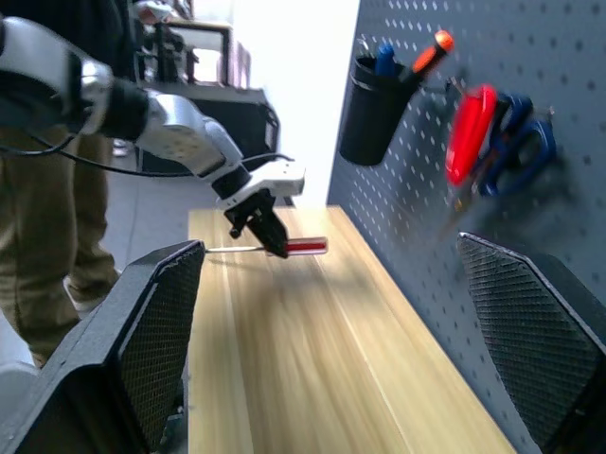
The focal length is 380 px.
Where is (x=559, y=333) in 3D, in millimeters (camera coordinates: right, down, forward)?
(46, 19, 66)

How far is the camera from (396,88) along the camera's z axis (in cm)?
40.2

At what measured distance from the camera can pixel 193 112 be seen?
1.307 ft

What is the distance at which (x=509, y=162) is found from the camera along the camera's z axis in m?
0.307

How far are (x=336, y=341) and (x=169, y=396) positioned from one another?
1.282ft

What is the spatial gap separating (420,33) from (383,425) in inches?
17.91

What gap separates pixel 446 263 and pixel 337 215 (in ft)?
0.923

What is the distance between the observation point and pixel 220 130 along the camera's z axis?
42.0 cm

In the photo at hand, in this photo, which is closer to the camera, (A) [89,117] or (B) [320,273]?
(A) [89,117]

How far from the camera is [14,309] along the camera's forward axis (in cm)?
88.2

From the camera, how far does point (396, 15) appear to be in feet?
1.709

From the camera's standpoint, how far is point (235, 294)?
49.6cm

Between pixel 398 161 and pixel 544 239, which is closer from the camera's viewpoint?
pixel 544 239

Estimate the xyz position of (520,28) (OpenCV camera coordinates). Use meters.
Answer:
(0.197, -0.174, 0.328)

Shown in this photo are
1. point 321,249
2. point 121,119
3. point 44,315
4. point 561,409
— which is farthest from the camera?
point 44,315

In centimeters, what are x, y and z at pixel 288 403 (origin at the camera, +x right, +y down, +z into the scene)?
(-0.9, 17.6, 36.7)

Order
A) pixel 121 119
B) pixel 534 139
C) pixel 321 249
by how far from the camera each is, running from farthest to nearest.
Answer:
1. pixel 321 249
2. pixel 121 119
3. pixel 534 139

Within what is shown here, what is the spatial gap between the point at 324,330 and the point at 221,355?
0.418ft

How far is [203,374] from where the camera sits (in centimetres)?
38.6

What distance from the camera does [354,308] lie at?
1.637ft

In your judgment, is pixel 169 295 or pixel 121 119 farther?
pixel 121 119

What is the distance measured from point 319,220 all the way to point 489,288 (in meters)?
0.596

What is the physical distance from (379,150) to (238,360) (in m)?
0.296
